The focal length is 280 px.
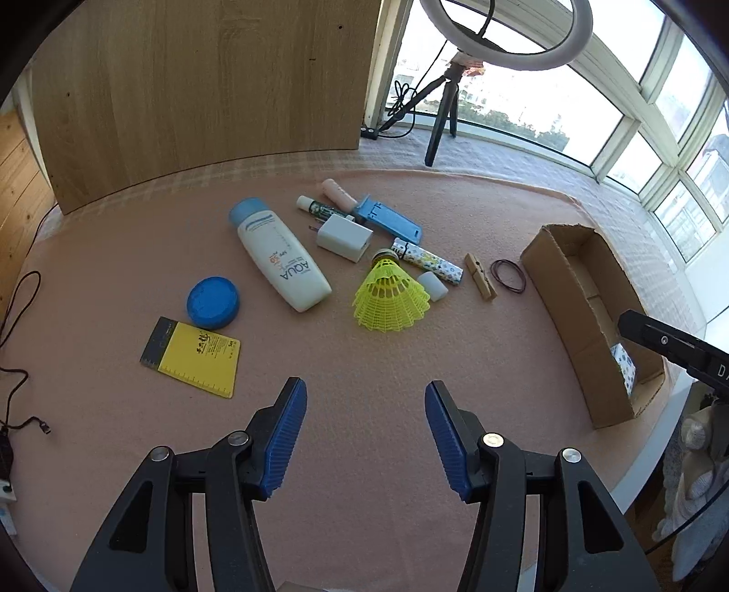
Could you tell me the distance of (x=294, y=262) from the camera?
23.8 cm

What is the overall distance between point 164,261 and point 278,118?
0.250m

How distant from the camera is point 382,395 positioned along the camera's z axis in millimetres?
219

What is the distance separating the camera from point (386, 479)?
18.6cm

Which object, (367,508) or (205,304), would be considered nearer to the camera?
(367,508)

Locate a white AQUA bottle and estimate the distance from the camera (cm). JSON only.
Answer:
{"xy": [283, 260], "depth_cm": 23.7}

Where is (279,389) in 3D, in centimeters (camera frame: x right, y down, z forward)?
(-6.8, 6.1, 20.7)

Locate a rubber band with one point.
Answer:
(508, 276)

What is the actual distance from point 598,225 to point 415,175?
1.531 ft

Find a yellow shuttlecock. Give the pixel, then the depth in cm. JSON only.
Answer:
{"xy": [392, 296], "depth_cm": 22.9}

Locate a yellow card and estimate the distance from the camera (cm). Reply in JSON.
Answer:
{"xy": [196, 358], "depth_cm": 20.3}

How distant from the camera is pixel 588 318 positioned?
23.5cm

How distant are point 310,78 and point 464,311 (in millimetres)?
366

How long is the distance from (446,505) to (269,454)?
184 mm

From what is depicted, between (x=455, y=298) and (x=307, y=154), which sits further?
(x=307, y=154)

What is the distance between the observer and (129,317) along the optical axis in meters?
0.205

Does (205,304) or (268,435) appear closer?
(268,435)

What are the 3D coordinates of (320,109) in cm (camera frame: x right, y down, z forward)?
(-6.6, -29.1, 32.5)

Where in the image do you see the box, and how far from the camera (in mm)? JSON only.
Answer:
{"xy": [574, 283], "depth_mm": 248}

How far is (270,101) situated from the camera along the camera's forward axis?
0.291m

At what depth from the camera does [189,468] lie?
6.2 centimetres

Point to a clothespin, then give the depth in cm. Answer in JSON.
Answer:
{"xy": [480, 283], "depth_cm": 28.9}

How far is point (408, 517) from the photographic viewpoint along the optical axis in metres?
0.172
